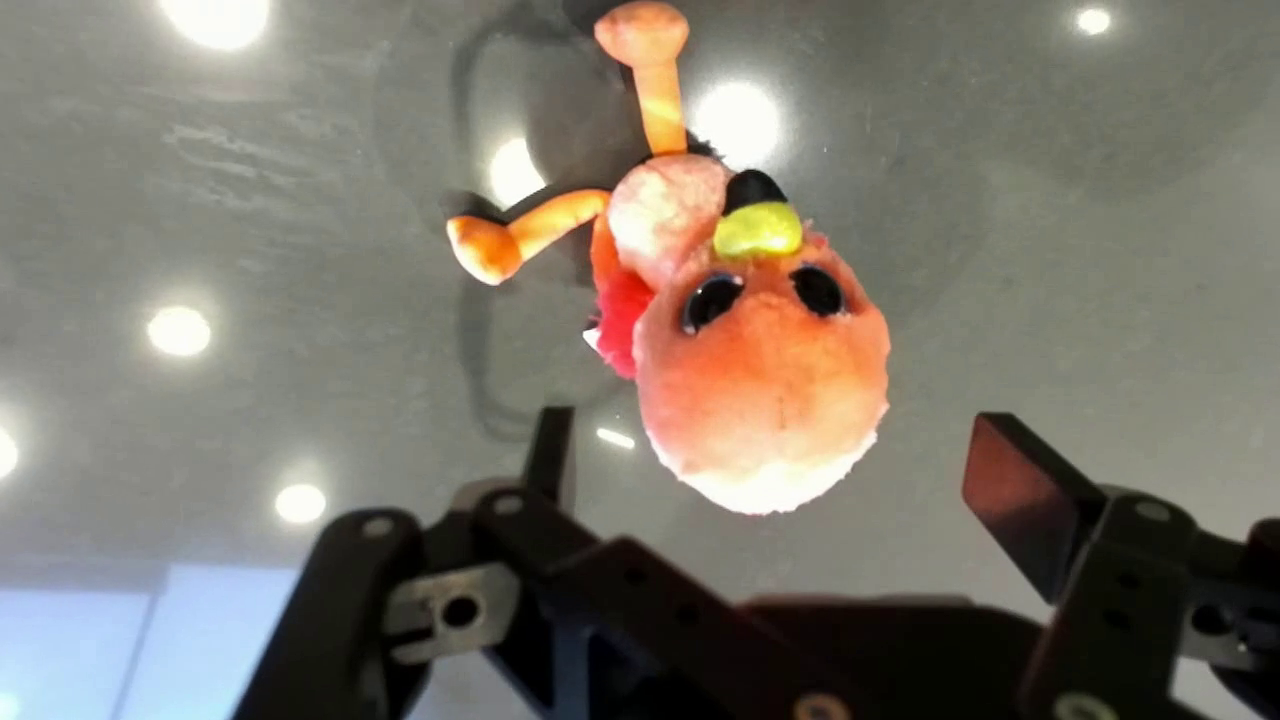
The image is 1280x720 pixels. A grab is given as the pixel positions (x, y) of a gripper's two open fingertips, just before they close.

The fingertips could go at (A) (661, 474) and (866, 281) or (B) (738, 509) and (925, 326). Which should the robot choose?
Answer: A

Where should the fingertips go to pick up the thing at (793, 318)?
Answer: [[678, 485], [860, 277]]

